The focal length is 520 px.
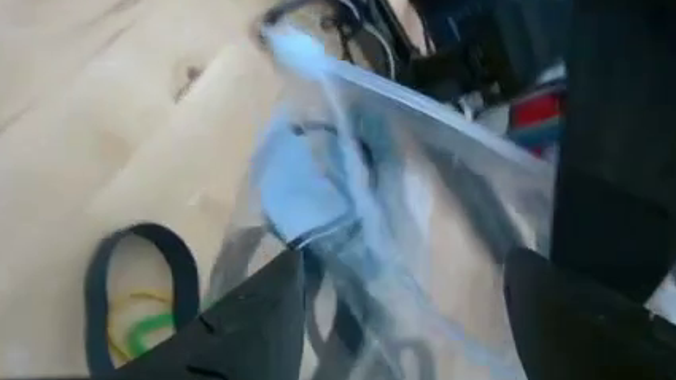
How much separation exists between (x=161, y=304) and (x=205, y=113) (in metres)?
0.116

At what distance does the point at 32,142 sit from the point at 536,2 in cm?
40.4

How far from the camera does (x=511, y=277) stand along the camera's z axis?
0.329ft

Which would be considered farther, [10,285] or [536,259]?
[10,285]

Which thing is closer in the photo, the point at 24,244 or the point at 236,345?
the point at 236,345

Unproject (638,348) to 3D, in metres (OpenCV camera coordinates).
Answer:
(0.039, 0.021, 0.064)

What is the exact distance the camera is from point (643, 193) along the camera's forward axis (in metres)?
0.096

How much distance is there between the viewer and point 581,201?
101 mm

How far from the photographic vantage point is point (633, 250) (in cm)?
9.6

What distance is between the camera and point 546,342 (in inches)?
3.38

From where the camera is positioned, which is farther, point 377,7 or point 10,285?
point 377,7

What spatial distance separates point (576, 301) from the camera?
0.258 feet

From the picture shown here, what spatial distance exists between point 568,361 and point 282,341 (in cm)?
4.6

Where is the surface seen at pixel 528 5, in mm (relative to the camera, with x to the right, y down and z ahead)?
(169, -163, 448)

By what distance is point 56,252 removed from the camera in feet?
0.714

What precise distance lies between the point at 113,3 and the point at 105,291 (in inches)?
5.89

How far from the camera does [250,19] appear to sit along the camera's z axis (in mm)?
369
